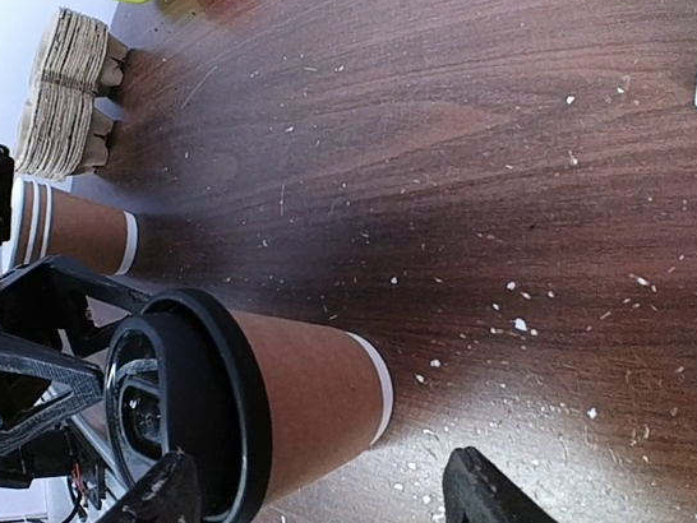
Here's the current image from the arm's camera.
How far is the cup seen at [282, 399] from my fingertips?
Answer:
1.5 inches
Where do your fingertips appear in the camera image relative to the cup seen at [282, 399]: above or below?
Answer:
below
